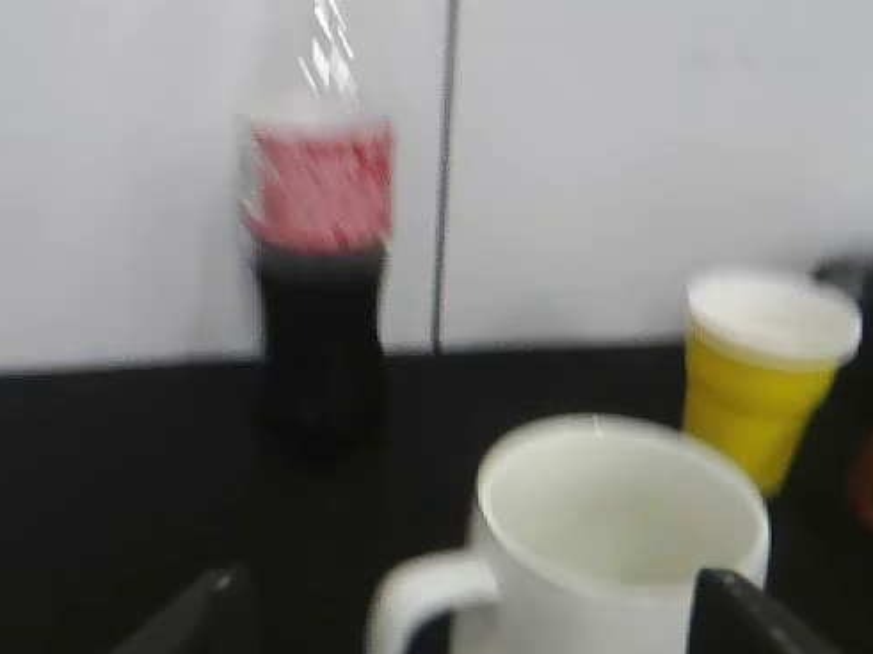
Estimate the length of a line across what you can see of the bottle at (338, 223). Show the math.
Actual size: about 6.1 cm
Endpoints: (245, 221), (391, 225)
Size in the image = sqrt((391 - 245)^2 + (225 - 221)^2) = 146 px
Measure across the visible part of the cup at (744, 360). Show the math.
Actual size: about 6.3 cm
Endpoints: (690, 331), (819, 402)
Size in the image = sqrt((819 - 690)^2 + (402 - 331)^2) = 147 px
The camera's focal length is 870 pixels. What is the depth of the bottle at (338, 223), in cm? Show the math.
Depth = focal length * actual size / size in the image = 870 * 6.1 / 146 = 36.3 cm
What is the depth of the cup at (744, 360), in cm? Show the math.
Depth = focal length * actual size / size in the image = 870 * 6.3 / 147 = 37.3 cm
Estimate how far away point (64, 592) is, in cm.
31.6
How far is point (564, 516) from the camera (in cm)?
27.8
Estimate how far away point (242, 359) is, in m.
0.483
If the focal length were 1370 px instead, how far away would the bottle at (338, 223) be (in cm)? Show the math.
Depth = focal length * actual size / size in the image = 1370 * 6.1 / 146 = 57.2 cm
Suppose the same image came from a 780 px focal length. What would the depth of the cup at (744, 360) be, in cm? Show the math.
Depth = focal length * actual size / size in the image = 780 * 6.3 / 147 = 33.4 cm
